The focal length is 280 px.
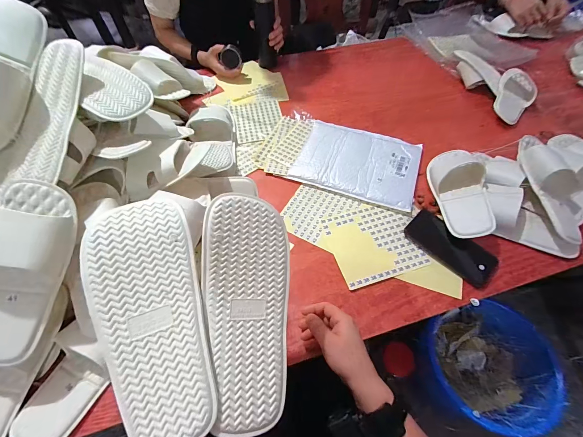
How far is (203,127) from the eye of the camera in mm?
707

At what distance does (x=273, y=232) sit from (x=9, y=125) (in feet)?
1.370

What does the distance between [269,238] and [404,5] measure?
1.668 meters

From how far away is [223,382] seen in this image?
26.2 cm

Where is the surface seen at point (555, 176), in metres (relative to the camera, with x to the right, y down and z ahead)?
(0.498, -0.079, 0.522)

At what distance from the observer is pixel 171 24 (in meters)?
0.886

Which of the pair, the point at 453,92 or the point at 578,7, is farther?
the point at 578,7

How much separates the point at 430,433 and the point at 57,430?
2.745 ft

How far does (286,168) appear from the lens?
25.32 inches

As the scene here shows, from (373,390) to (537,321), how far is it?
1.030 metres

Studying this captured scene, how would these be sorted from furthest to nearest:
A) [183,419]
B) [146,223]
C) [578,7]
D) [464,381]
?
[578,7], [464,381], [146,223], [183,419]

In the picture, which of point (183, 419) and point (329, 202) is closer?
point (183, 419)

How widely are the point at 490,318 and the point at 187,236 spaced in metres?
0.834

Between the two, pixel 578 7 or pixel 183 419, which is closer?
pixel 183 419

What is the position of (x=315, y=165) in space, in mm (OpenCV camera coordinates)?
(56, -123, 637)

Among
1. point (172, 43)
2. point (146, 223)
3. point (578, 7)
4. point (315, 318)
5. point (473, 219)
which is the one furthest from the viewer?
point (578, 7)

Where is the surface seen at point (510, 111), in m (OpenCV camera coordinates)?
(0.573, -0.279, 0.723)

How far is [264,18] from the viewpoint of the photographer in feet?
2.640

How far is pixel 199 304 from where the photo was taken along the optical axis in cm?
27.4

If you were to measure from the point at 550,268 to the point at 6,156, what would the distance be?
91.5 cm

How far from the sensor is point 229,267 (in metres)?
0.297

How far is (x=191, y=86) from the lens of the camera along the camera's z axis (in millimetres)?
711

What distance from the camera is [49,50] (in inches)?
17.26
